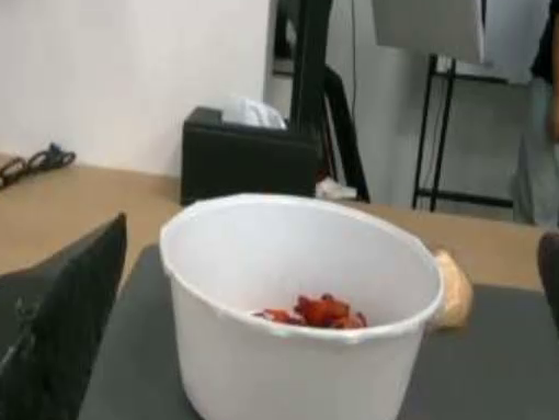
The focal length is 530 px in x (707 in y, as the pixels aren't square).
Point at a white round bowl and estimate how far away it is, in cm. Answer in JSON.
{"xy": [298, 394], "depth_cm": 35.4}
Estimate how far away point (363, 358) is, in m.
0.35
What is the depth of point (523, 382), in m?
0.50
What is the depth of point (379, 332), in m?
0.34
